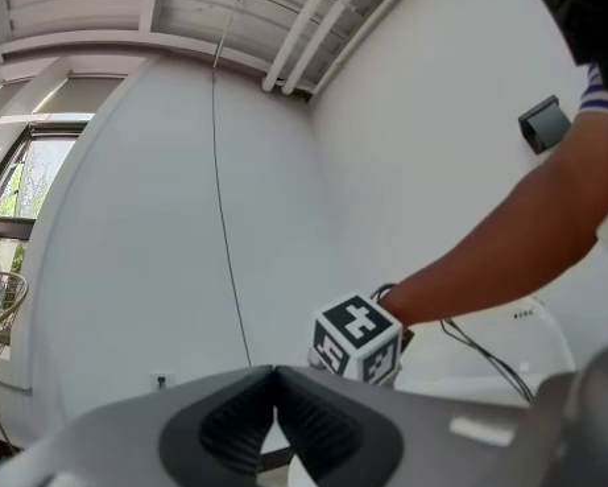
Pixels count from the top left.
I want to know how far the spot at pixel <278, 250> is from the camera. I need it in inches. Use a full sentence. The spot at pixel <278, 250> is at a depth of 37.5 in.
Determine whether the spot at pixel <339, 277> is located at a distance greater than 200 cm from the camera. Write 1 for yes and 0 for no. 0
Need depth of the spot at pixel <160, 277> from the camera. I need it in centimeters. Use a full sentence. Looking through the camera, the spot at pixel <160, 277> is about 60.7 cm away.
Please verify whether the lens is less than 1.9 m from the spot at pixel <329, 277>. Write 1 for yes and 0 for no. 1
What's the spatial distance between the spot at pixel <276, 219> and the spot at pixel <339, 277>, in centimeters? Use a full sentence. The vector from the spot at pixel <276, 219> to the spot at pixel <339, 277> has a length of 47.3 cm.
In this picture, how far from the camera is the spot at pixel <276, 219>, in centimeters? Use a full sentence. The distance between the lens and the spot at pixel <276, 219> is 102.1 cm.
